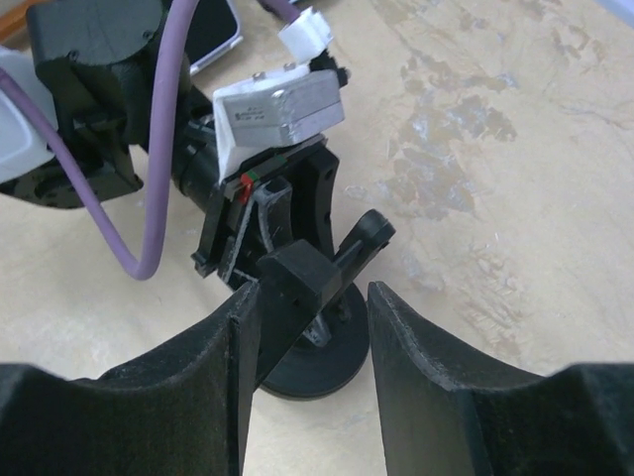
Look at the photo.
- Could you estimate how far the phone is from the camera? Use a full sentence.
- The phone lies at roughly 38.9 centimetres from the camera.
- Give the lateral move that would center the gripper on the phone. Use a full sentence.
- The TCP must translate sideways to align with the phone, by 9.2 centimetres to the left.
